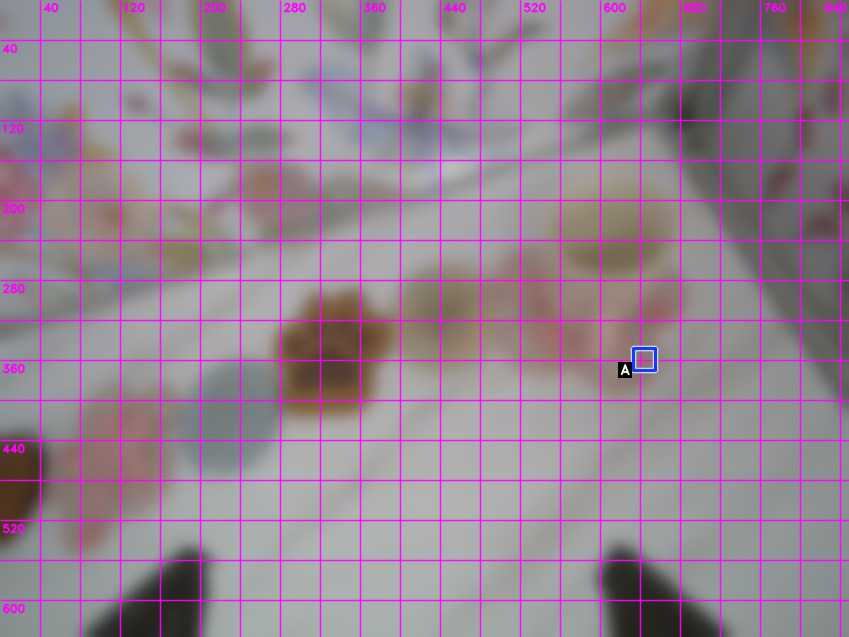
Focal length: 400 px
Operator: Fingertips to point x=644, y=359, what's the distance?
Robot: It's 29.9 cm.
